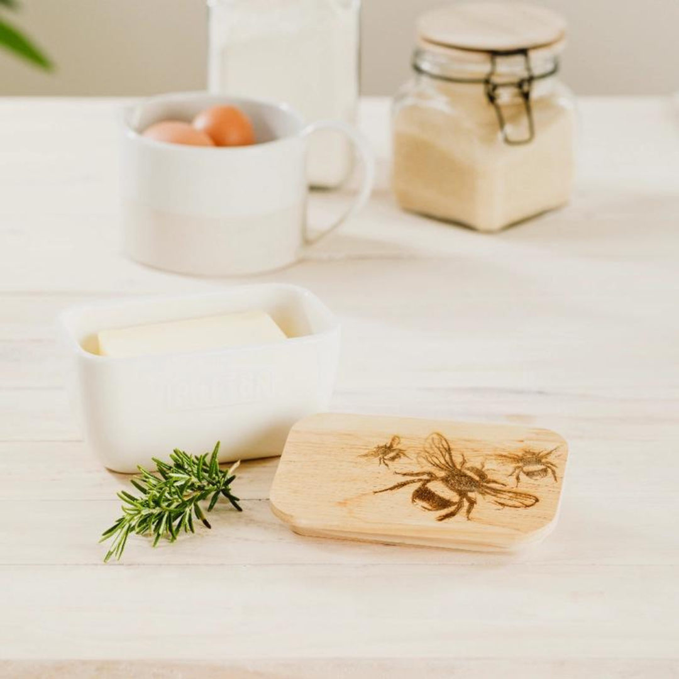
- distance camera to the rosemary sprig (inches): 35.1
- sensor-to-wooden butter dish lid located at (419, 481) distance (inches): 35.6
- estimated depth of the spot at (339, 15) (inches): 50.8
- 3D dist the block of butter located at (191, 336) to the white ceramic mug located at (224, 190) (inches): 8.8
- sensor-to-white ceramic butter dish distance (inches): 36.2
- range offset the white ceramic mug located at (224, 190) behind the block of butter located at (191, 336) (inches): 8.0
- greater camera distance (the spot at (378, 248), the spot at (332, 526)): spot at (378, 248)
